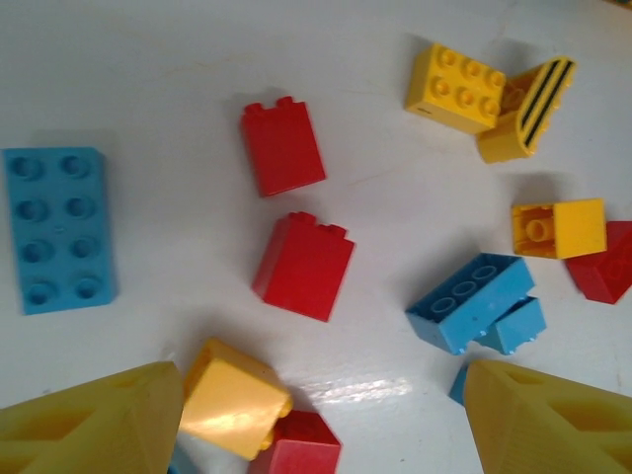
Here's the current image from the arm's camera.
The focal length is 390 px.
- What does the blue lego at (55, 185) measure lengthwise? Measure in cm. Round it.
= 6
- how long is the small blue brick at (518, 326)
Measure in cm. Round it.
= 3
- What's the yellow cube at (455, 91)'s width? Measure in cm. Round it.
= 5
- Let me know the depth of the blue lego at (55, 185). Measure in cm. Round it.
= 15
